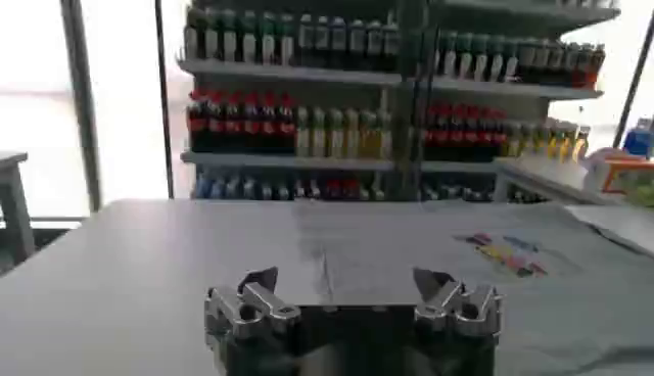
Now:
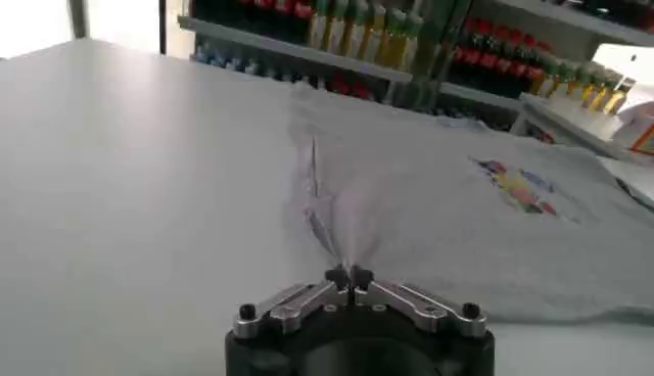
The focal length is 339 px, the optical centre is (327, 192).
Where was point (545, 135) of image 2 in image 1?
[525, 191]
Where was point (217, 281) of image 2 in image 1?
out of view
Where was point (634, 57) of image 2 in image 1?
[581, 108]
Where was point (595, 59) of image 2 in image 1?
[549, 115]
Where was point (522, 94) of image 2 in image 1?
[495, 158]
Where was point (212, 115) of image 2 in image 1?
[231, 247]
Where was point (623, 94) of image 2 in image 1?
[584, 140]
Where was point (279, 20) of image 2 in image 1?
[268, 141]
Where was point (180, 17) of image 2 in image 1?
[182, 154]
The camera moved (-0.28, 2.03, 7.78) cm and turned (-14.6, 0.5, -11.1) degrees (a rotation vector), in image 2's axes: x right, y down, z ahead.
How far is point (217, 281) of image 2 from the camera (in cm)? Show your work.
Match in image 1: out of view, so can't triangulate
Estimated depth ≈ 21.7 cm
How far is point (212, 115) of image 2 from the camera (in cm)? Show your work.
Match in image 1: (231, 247)
Lens distortion: small
Corrected for the turn = (231, 247) rotated by (14.6, -0.5, 11.1) degrees = (228, 141)
Shift in y = 141 - 115 = 26 px
Pixels from centre = 141 - 192 = -51 px
Depth = (focal length · move down - pixels from centre · move ahead) / shift = (339 · 2.03 - (-51) · 7.78) / 26 = (688.17 - (-396.78)) / 26 = 1084.95 / 26 = 41.7 cm
